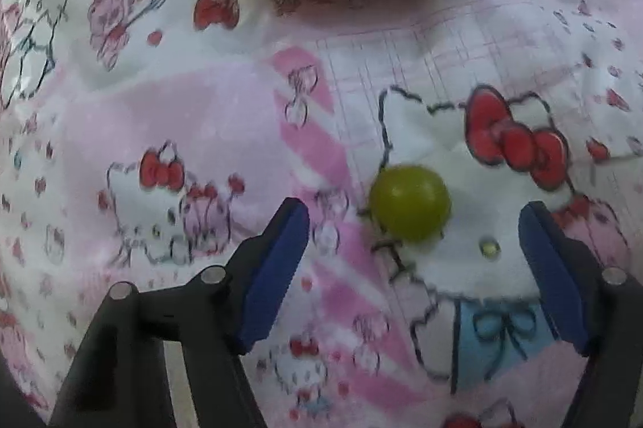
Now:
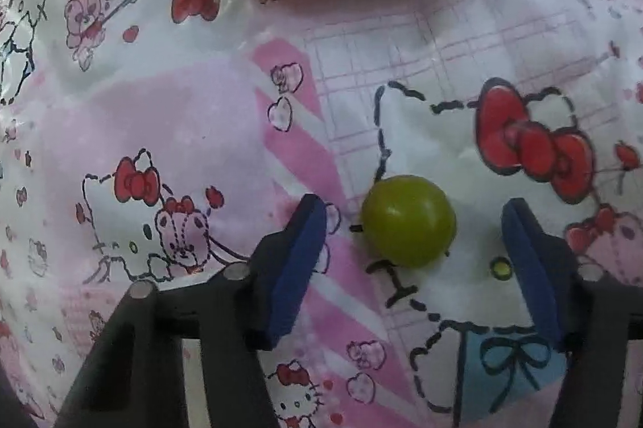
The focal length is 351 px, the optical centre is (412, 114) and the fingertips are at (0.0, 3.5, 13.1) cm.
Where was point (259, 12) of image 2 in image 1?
[276, 23]
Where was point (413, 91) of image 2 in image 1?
[412, 94]
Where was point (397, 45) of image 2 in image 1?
[398, 55]
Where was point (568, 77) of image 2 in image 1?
[545, 83]
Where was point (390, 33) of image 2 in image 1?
[392, 44]
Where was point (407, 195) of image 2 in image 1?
[408, 181]
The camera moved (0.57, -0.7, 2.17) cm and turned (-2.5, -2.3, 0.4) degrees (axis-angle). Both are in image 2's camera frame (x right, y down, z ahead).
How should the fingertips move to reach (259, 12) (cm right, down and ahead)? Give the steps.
Match in image 1: (276, 23)
Lens distortion: too large to triangulate
Depth ~ 13.8 cm
Right of the camera ~ -6.7 cm
Down from the camera ~ -4.4 cm
Offset = (right, down, depth) - fingertips = (-6.7, -4.4, 13.8) - (0.0, 3.5, 13.1) = (-6.7, -7.9, 0.7) cm
Between the fingers? no
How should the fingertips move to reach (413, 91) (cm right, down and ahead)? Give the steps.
Match in image 1: (412, 94)
Lens distortion: small
Corrected for the turn = (412, 94) rotated by (2.5, 2.3, -0.4) degrees = (426, 79)
Parallax in x = 426 - 413 = 13 px
Pixels from centre = 426 - 412 = 14 px
Depth = (focal length * move right - pixels from centre * move ahead) / parallax = (351 * 0.57 - 14 * 2.17) / 13 = (200.07 - 30.38) / 13 = 169.69 / 13 = 13.1 cm
Right of the camera = (x - centre x) * depth / focal length = (413 - 412) * 13.1 / 351 = 0.0 cm
Down from the camera = (y - centre y) * depth / focal length = (91 - 114) * 13.1 / 351 = -0.9 cm
Offset = (right, down, depth) - fingertips = (0.0, -0.9, 13.1) - (0.0, 3.5, 13.1) = (0.0, -4.4, 0.0) cm
Between the fingers? no
